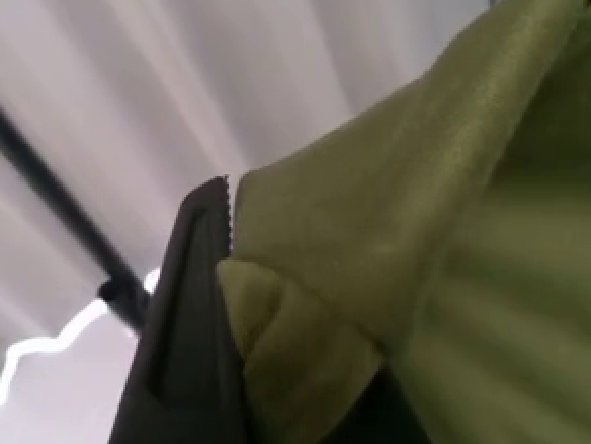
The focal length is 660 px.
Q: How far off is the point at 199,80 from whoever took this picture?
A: Approximately 3.9 ft.
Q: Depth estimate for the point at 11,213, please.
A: Approximately 3.9 ft.
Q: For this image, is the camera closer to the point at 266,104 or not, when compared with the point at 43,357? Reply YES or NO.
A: YES.
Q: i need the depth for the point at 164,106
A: Approximately 3.9 ft.
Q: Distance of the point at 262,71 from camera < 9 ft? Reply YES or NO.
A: YES.
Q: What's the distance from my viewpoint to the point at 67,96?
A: Approximately 3.6 ft.
